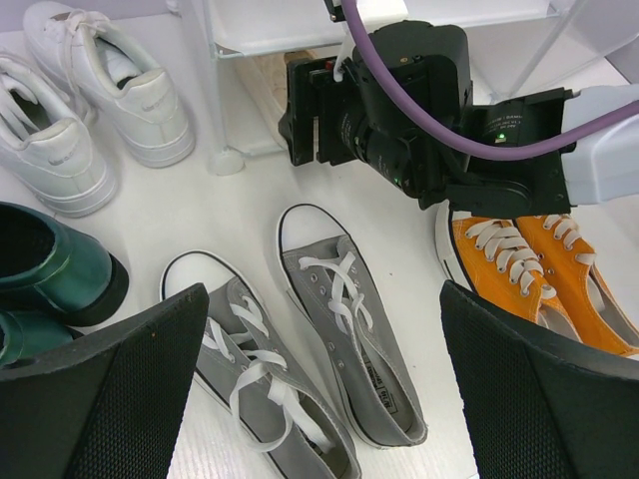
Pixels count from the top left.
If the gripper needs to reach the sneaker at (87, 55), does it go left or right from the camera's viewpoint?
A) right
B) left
B
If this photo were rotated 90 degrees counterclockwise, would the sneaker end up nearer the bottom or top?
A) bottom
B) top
A
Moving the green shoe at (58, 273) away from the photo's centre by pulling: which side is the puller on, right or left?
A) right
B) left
B
